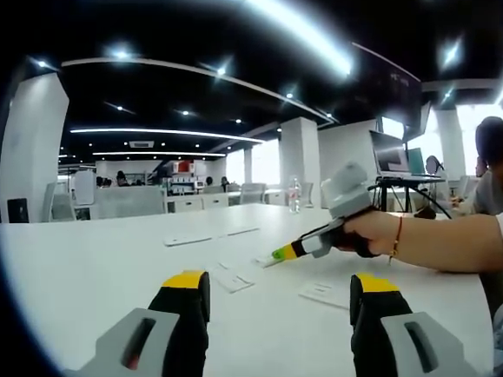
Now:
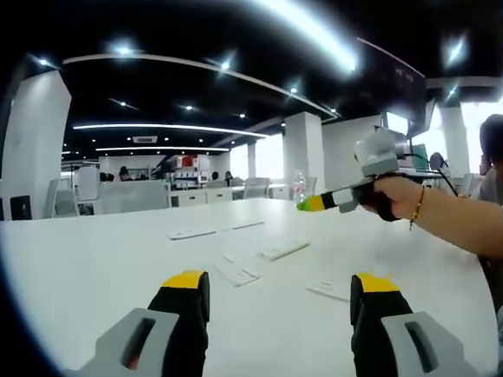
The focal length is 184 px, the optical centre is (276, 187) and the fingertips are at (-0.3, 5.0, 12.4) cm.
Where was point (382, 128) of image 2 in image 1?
[377, 133]
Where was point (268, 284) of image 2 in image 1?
[263, 290]
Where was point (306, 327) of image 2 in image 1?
[300, 332]
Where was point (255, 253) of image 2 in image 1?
[250, 259]
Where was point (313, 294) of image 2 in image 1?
[307, 301]
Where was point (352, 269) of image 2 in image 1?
[345, 276]
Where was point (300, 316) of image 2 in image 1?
[294, 322]
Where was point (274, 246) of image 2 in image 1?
[269, 252]
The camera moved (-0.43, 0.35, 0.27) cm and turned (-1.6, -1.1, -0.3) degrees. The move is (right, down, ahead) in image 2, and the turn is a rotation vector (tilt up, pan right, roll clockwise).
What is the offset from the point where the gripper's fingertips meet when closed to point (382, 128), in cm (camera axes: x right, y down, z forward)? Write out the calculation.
In image 1: (377, 133)
Lens distortion: too large to triangulate
Depth by eye: about 24.9 cm
Right of the camera: about 17.1 cm
Down from the camera: about -9.5 cm
Offset = (right, down, depth) - fingertips = (17.1, -9.5, 24.9) - (-0.3, 5.0, 12.4) = (17.4, -14.5, 12.5) cm
Would closing now pinch that exact spot? no
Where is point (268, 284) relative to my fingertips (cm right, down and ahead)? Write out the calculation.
In image 1: (263, 290)
Lens distortion: too large to triangulate
Depth by eye: about 21.6 cm
Right of the camera: about -1.0 cm
Down from the camera: about 12.5 cm
Offset = (right, down, depth) - fingertips = (-1.0, 12.5, 21.6) - (-0.3, 5.0, 12.4) = (-0.7, 7.5, 9.2) cm
Would closing now pinch that exact spot? no
